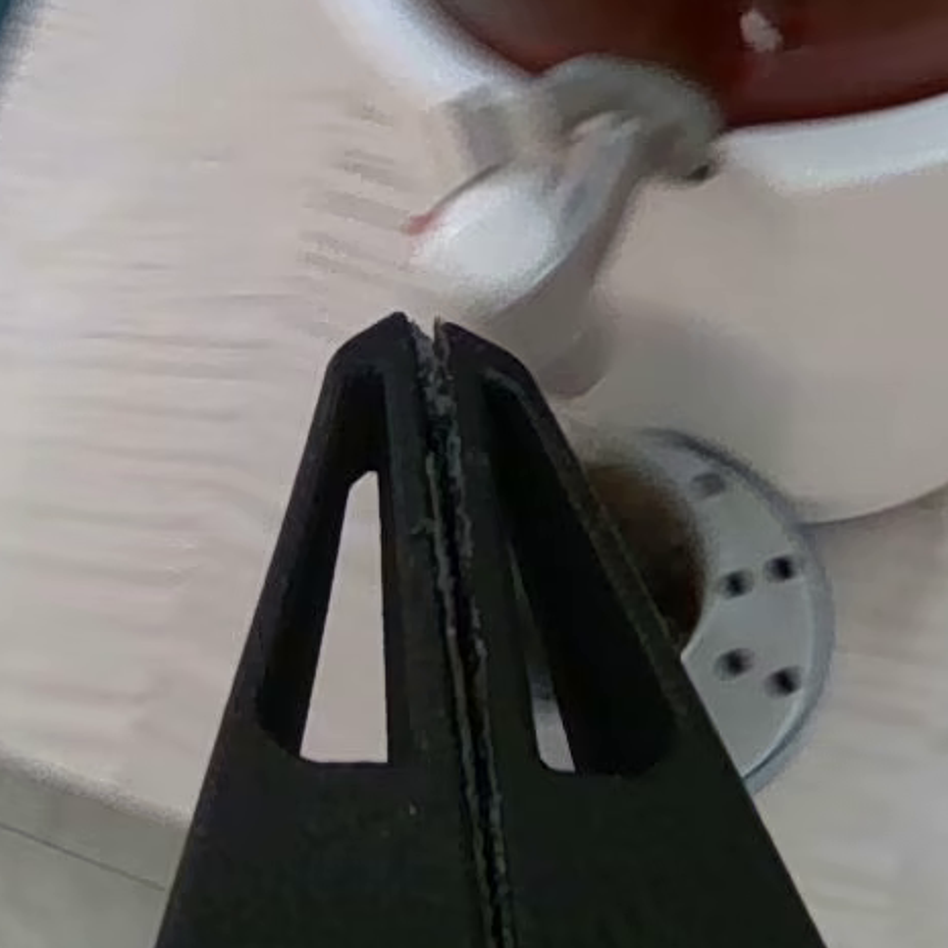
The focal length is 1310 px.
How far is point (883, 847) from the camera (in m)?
0.400
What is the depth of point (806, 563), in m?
0.390
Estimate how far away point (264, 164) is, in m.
0.578
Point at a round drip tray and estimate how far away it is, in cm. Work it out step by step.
Position in the image: (708, 529)
Edge pixels: (661, 433), (805, 721)
Size in the image = √((805 - 661)² + (721 - 433)²) = 322 px
Real size ≈ 9.7 cm
Depth = focal length · real size / size in the image = 1310 · 9.7 / 322 = 39.5 cm
